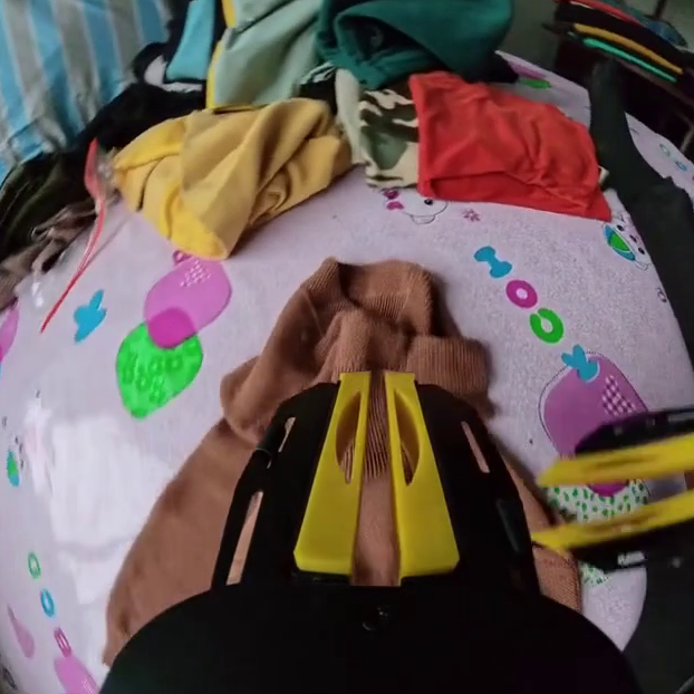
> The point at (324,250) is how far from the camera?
39.8 cm
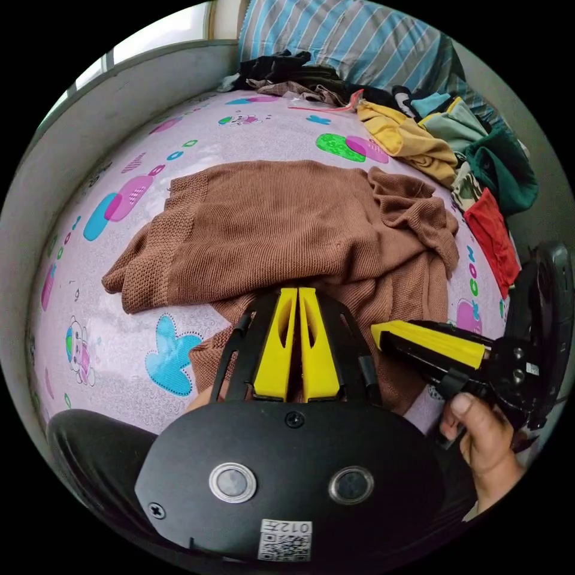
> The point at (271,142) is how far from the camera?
29.6 cm
